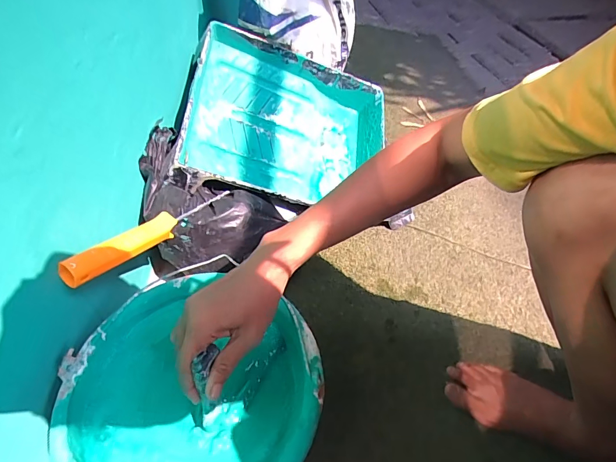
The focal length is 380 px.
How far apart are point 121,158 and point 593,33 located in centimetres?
201.7

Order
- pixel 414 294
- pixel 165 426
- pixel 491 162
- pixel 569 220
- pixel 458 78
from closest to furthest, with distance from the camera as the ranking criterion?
pixel 569 220, pixel 491 162, pixel 165 426, pixel 414 294, pixel 458 78

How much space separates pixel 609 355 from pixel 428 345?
12.02 inches

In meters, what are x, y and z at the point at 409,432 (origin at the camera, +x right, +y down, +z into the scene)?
(0.129, 0.257, 0.479)

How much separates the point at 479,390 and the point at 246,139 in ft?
1.643

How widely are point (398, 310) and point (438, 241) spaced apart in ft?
0.576

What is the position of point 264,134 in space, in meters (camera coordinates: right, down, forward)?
(-0.074, -0.165, 0.644)

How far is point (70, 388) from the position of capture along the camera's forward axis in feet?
1.169

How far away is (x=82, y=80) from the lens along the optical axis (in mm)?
405

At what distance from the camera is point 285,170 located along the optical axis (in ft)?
2.101

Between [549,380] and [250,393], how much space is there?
1.424 feet

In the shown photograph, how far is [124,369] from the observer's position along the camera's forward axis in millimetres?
391

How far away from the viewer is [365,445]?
1.524ft

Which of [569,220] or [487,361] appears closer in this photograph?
[569,220]

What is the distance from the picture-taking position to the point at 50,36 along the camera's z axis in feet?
1.173

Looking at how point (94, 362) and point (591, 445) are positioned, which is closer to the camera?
point (94, 362)

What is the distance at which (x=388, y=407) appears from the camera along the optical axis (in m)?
0.500

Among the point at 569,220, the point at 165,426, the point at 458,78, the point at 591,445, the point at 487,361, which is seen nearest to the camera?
the point at 569,220

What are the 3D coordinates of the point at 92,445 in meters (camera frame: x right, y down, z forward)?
(-0.197, 0.196, 0.343)

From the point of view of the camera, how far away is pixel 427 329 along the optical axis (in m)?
0.586

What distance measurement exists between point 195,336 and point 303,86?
0.557m

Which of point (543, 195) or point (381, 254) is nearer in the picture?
point (543, 195)

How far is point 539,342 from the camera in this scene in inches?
22.74
